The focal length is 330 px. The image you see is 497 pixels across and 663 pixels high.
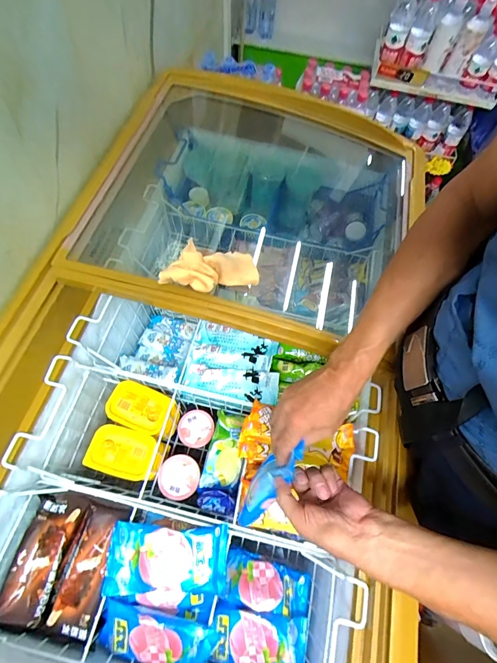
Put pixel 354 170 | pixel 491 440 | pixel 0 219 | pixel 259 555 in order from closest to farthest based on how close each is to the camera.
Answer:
pixel 491 440
pixel 0 219
pixel 259 555
pixel 354 170

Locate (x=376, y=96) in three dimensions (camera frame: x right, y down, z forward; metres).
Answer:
(0.473, -0.868, 1.206)

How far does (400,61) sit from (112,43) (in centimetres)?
90.3

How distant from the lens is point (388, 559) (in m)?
0.329

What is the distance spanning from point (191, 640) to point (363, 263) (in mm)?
802

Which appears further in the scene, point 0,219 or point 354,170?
point 354,170

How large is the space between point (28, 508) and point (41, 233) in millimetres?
477

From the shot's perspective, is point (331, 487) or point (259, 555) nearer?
point (331, 487)

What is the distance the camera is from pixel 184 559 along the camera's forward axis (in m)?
0.521

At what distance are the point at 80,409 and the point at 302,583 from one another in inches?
21.48

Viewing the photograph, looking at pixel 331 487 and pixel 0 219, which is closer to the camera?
pixel 331 487

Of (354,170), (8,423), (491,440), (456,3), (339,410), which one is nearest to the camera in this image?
(491,440)

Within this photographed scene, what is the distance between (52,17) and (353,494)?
3.050ft

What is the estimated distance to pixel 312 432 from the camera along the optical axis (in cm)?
40.5

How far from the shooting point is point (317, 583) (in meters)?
0.595

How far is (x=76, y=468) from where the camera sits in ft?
2.230

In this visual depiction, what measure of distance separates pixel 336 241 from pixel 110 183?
1.797 feet

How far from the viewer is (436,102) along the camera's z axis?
1182mm

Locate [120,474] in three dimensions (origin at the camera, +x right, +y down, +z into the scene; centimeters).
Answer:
(-24.1, 26.8, 61.1)

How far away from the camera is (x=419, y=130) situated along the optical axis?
1239mm

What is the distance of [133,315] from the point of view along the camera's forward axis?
0.817 metres

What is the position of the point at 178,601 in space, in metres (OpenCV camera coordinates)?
(-0.113, 0.433, 0.523)

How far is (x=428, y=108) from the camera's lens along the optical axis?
1.196 meters
